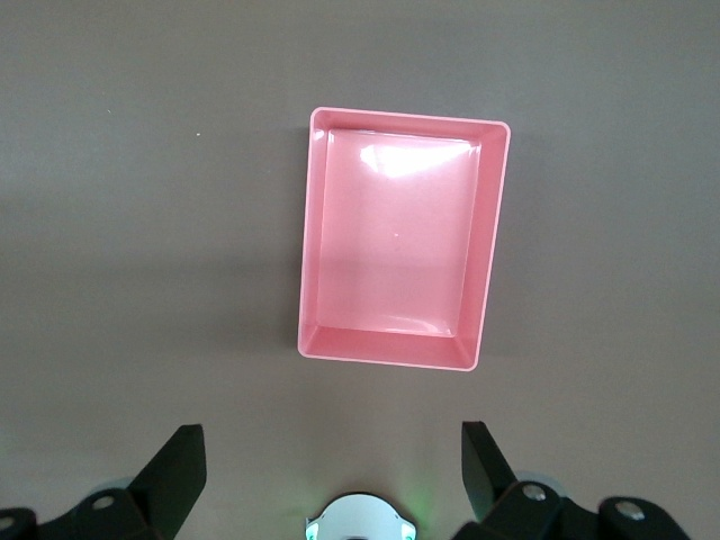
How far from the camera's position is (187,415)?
0.72m

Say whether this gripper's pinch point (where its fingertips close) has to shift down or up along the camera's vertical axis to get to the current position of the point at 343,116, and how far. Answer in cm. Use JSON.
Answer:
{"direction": "up", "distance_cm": 25.4}

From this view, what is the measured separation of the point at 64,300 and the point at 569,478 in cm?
87.3

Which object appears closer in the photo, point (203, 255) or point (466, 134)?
point (466, 134)

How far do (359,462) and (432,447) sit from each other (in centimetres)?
12.5

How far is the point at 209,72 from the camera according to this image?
0.61m

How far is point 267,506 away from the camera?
750 mm

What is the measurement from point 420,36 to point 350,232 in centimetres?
28.6

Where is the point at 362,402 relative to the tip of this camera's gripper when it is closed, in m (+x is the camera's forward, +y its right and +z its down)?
(0.539, 0.011, 0.151)

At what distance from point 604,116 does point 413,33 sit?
290 mm

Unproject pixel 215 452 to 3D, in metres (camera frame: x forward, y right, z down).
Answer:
(0.732, -0.249, 0.306)

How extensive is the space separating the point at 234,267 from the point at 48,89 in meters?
0.36

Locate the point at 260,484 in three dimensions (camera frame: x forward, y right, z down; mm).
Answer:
(741, -175, 364)

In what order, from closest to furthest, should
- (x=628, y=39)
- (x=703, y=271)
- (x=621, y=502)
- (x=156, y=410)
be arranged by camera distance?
1. (x=621, y=502)
2. (x=628, y=39)
3. (x=703, y=271)
4. (x=156, y=410)

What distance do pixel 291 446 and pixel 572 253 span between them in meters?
0.54

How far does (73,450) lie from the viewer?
742 millimetres

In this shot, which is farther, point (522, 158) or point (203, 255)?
point (203, 255)

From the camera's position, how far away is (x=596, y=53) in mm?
587

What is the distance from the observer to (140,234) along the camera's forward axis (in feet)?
2.17

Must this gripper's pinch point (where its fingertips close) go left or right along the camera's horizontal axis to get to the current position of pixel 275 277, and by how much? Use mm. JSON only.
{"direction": "left", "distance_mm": 123}

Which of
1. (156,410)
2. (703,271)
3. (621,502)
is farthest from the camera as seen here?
(156,410)

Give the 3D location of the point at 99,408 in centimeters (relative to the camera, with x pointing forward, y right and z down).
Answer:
(72.3, -44.1, 23.0)

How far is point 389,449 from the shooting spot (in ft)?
2.36

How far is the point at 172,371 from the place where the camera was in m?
0.70

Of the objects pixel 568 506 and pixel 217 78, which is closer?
pixel 568 506

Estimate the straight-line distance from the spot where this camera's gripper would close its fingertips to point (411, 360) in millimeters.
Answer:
442

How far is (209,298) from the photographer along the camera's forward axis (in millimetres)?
677
